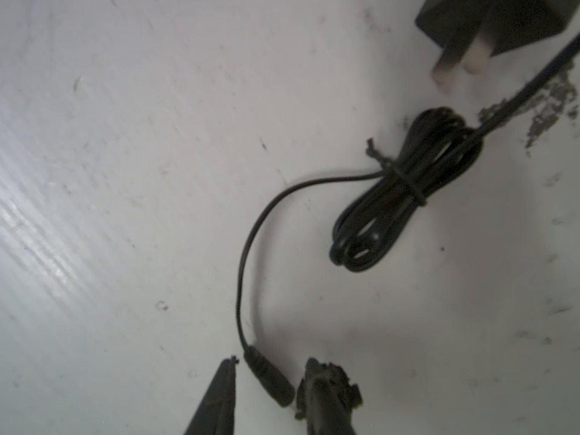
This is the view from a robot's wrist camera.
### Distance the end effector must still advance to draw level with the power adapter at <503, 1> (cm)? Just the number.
3

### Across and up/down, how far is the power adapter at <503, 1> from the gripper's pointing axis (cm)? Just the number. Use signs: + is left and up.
(-6, 10)

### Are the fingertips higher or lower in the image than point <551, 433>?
higher

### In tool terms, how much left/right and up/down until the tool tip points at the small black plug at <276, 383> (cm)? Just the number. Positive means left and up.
(0, -2)

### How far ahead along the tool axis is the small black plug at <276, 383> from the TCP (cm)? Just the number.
1

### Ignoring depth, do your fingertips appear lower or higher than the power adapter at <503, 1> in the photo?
lower

